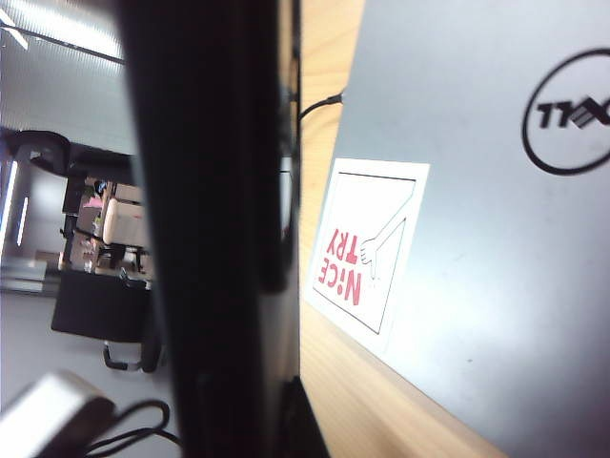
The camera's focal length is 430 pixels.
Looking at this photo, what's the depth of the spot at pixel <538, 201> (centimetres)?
Approximately 15 centimetres
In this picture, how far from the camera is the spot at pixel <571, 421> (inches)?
Approximately 5 inches
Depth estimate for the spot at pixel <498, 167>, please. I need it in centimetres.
Approximately 16 centimetres
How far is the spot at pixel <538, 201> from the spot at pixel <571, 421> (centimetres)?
Approximately 7 centimetres
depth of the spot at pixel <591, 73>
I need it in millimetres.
Approximately 136 millimetres
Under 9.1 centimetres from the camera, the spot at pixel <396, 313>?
No
